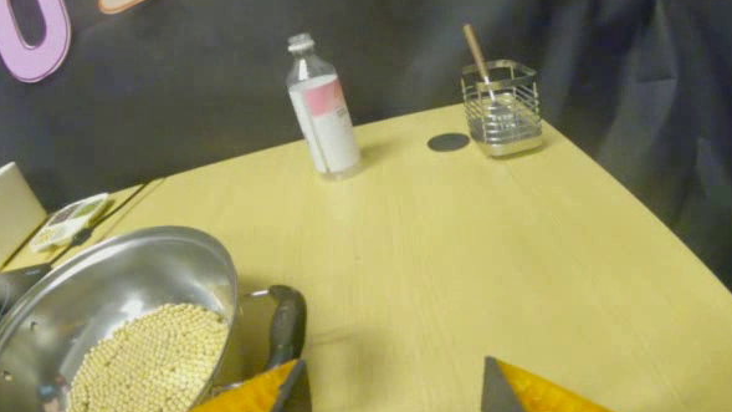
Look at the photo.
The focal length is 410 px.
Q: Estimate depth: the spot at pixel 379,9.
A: 527mm
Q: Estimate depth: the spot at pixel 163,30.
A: 528mm
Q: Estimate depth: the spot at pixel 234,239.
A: 423mm
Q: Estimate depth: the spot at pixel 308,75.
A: 427mm
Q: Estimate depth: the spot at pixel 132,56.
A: 550mm
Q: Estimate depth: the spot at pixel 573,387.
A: 183mm
